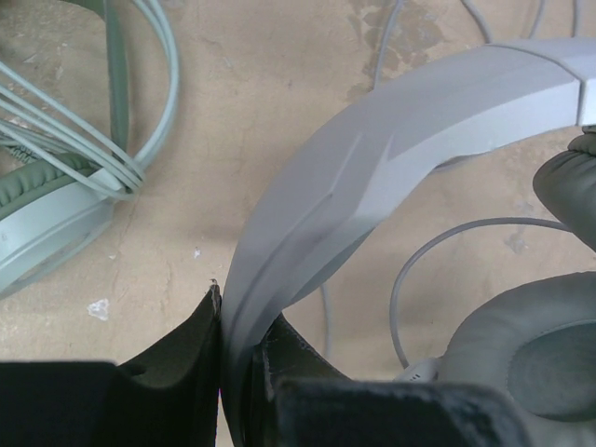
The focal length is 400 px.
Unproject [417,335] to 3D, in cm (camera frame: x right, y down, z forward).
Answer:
(12.1, 11.4, 41.6)

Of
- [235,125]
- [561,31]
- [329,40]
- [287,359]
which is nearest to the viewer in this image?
[287,359]

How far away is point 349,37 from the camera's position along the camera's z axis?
343mm

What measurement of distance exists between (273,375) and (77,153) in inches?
7.83

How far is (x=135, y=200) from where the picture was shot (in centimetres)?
29.4

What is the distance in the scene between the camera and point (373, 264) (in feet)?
1.258

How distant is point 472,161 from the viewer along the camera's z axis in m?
0.412

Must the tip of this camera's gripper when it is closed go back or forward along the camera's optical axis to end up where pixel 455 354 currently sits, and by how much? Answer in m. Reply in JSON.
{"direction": "forward", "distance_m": 0.042}

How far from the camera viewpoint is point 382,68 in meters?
0.359

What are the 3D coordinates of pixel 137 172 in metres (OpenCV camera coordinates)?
(-0.099, -0.031, 0.238)

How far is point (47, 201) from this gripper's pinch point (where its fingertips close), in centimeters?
12.4

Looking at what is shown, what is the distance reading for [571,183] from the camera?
4.25 inches

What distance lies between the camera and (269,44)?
317 mm

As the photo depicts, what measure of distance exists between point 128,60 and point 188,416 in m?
0.280

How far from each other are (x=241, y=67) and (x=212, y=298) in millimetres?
234

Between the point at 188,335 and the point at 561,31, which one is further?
the point at 561,31

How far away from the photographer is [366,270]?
1.250ft

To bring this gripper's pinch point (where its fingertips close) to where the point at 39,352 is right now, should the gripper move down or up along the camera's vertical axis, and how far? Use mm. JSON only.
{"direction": "down", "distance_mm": 70}

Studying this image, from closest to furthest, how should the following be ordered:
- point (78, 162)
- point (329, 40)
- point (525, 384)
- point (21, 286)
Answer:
point (525, 384) < point (78, 162) < point (21, 286) < point (329, 40)

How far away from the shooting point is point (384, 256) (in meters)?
0.387

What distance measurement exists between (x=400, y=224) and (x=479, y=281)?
12.2cm

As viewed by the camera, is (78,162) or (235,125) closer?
(78,162)

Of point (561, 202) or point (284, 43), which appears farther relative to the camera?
point (284, 43)

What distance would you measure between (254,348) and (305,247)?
29 mm

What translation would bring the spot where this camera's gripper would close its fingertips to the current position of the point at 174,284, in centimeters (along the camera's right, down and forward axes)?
(-8.0, 2.2, 16.7)

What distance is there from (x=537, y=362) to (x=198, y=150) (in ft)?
0.821

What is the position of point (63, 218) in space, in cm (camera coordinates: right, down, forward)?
(-12.1, -0.3, 19.7)
